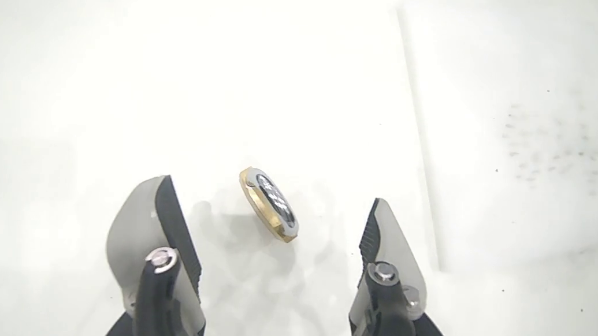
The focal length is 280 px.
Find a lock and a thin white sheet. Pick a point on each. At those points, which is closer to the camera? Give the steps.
Lock: at (269, 212), depth ~ 14.5 cm
Thin white sheet: at (498, 68), depth ~ 20.4 cm
Compare the depths: 14.5 < 20.4
Answer: lock
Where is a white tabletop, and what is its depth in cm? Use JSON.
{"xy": [92, 41], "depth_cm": 16.9}
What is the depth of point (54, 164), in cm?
16.1
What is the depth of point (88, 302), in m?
0.159
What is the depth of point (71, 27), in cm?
16.8
